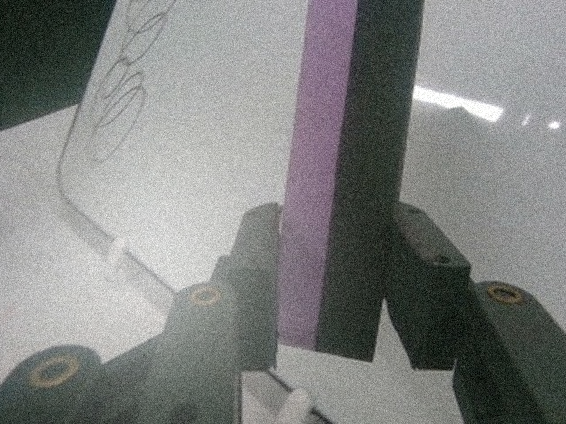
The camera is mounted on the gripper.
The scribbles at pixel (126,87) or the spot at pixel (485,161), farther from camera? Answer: Of the scribbles at pixel (126,87) and the spot at pixel (485,161), the camera is farther from the scribbles at pixel (126,87).
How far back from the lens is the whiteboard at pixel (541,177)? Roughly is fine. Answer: From where the picture was taken, the whiteboard at pixel (541,177) is about 15 centimetres away.
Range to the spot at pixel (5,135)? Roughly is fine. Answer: The distance between the camera and the spot at pixel (5,135) comes out to 48 centimetres.
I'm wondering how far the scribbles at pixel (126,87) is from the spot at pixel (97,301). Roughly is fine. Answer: The spot at pixel (97,301) and the scribbles at pixel (126,87) are 16 centimetres apart.
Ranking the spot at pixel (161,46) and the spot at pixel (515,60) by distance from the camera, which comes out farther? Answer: Comparing the spot at pixel (515,60) and the spot at pixel (161,46), the more distant object is the spot at pixel (161,46).
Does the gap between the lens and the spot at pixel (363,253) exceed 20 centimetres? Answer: No.
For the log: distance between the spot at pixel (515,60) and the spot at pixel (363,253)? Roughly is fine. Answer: The 3D distance between the spot at pixel (515,60) and the spot at pixel (363,253) comes to 12 centimetres.
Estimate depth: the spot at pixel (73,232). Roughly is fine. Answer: In this image, the depth of the spot at pixel (73,232) is roughly 34 centimetres.
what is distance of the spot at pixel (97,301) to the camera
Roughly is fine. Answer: From where the picture was taken, the spot at pixel (97,301) is about 28 centimetres away.
